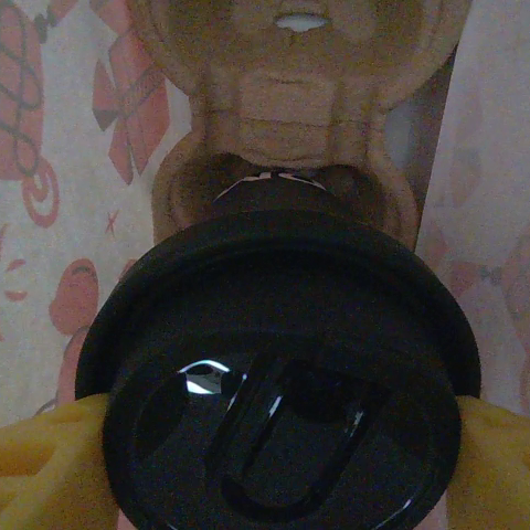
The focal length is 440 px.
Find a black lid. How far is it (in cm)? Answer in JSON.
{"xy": [283, 359], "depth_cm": 6.9}
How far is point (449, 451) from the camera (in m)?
0.076
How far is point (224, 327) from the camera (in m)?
0.065
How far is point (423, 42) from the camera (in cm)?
13.9
